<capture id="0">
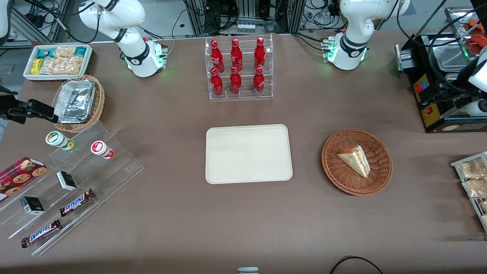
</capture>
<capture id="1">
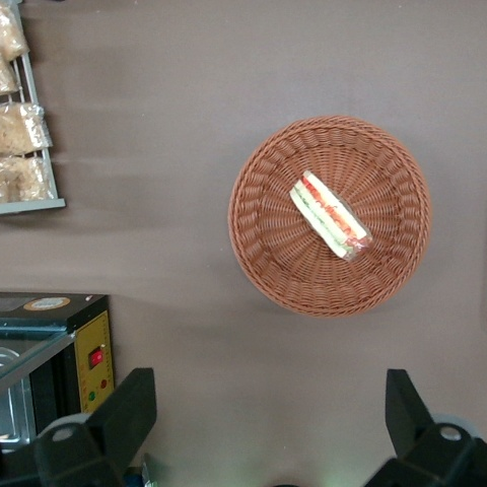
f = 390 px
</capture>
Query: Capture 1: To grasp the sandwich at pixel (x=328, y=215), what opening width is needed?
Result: A gripper closing on the sandwich at pixel (x=328, y=215) needs an opening of about 5.2 cm.
